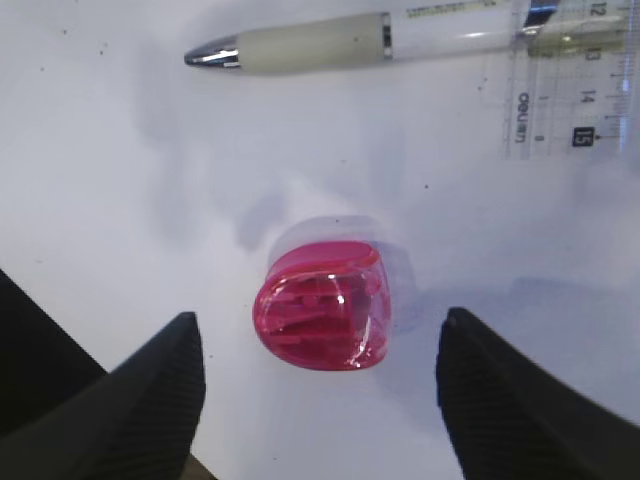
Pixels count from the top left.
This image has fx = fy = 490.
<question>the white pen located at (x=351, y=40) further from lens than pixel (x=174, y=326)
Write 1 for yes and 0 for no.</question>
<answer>1</answer>
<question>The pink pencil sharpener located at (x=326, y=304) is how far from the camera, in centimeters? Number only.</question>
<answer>14.3</answer>
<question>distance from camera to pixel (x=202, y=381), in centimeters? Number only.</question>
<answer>11.7</answer>
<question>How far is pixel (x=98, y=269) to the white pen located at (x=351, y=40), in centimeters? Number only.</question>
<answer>11.2</answer>
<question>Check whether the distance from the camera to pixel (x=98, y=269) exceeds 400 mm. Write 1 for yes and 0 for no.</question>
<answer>0</answer>
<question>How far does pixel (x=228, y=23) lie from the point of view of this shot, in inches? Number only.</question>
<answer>5.4</answer>
